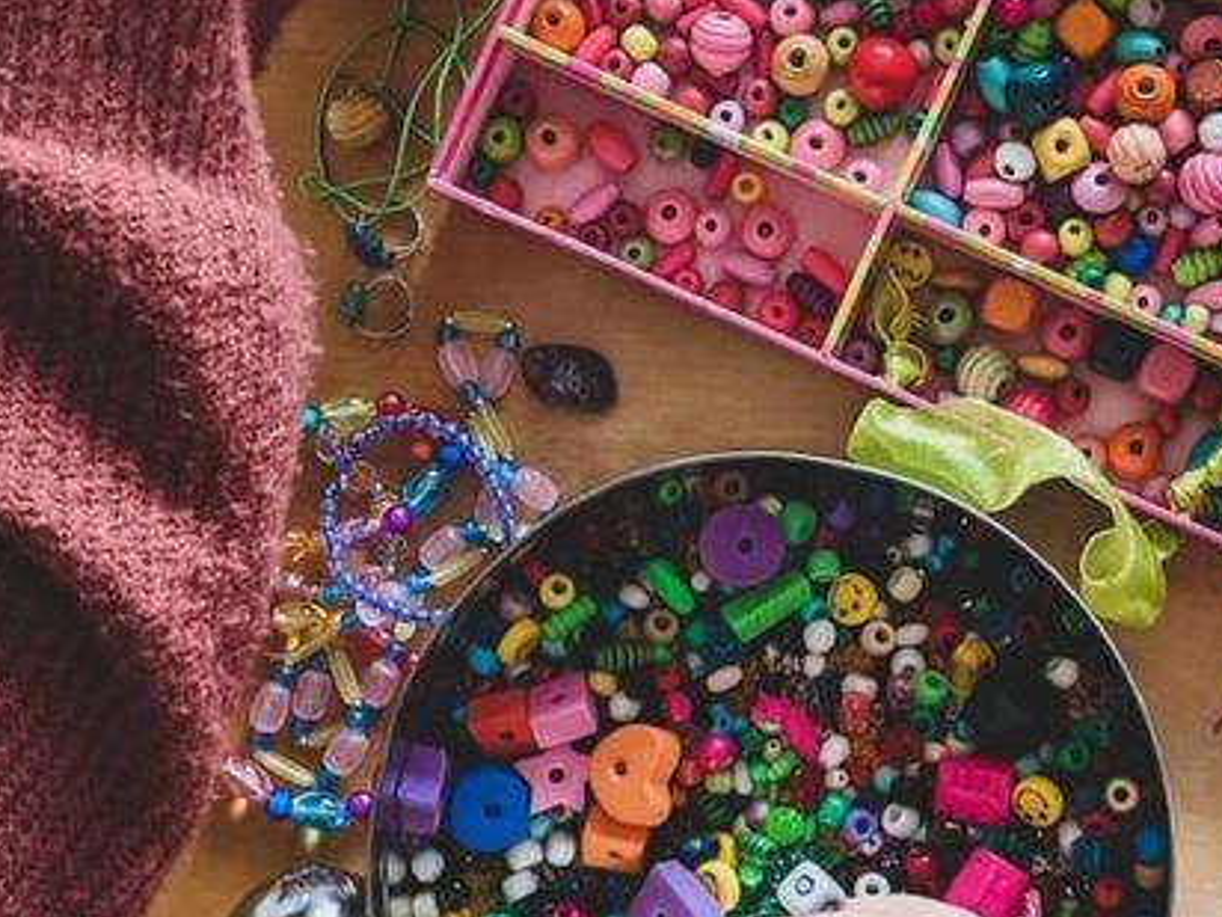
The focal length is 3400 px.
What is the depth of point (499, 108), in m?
0.930
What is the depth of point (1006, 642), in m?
0.885
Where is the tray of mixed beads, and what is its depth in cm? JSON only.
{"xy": [740, 805], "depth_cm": 89.6}
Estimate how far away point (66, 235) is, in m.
0.760
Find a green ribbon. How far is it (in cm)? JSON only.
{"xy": [1009, 473], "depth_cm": 88.1}
